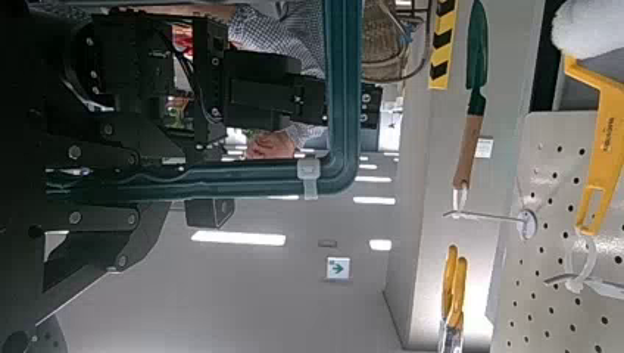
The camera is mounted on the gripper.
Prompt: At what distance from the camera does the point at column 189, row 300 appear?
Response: about 3.01 metres

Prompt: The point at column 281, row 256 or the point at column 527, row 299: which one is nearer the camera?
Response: the point at column 527, row 299

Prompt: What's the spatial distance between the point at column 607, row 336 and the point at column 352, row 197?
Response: about 3.82 metres

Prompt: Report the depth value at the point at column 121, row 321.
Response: about 2.84 metres

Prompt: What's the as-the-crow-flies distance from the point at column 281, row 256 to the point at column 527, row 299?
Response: about 3.26 metres

